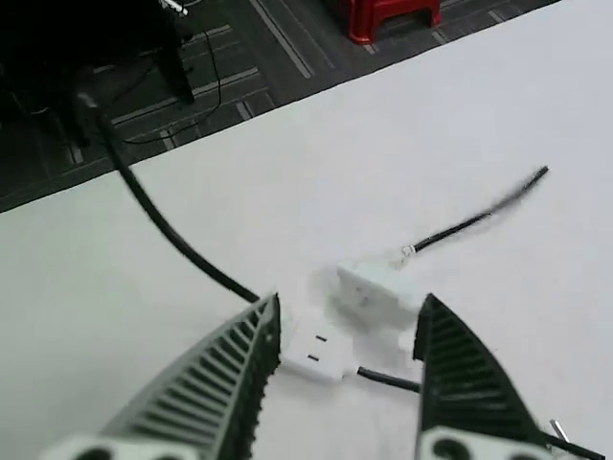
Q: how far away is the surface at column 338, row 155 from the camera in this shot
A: ~28.7 cm
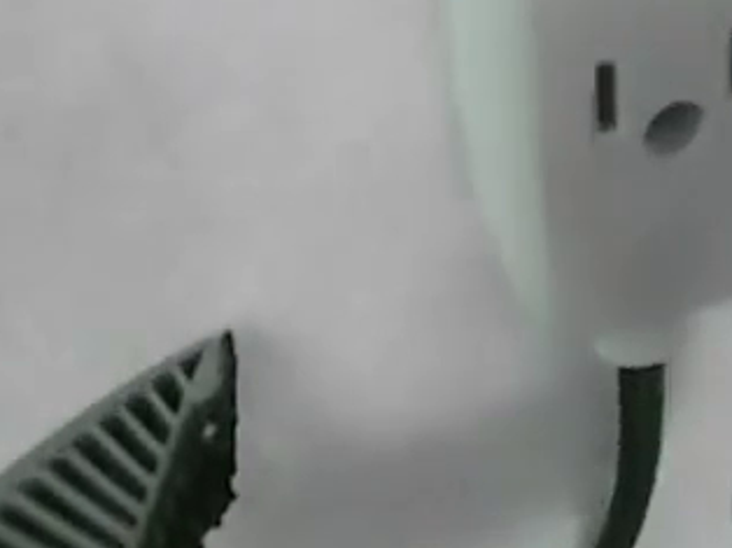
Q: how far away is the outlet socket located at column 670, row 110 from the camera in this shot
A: ~11.8 cm
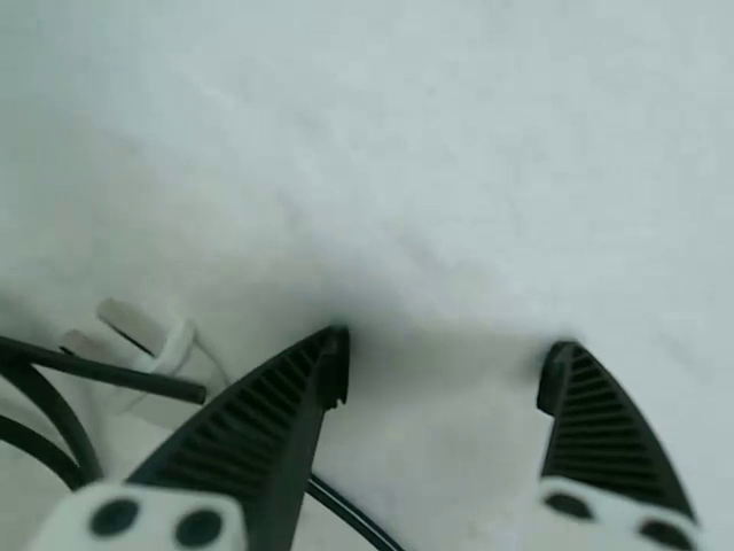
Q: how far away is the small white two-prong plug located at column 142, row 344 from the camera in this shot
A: ~14.4 cm
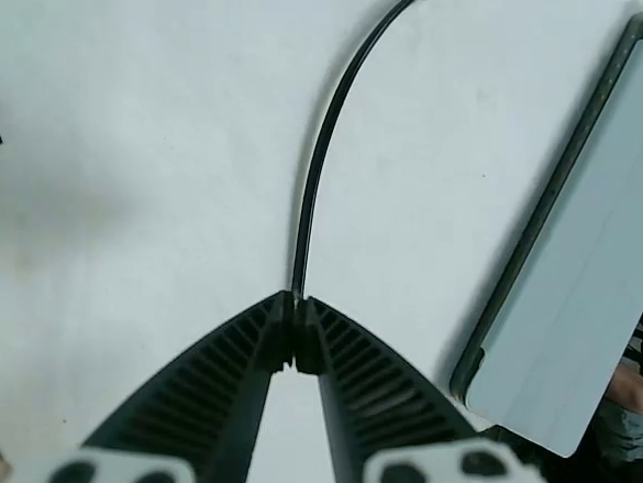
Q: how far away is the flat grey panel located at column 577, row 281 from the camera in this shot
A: ~30.9 cm
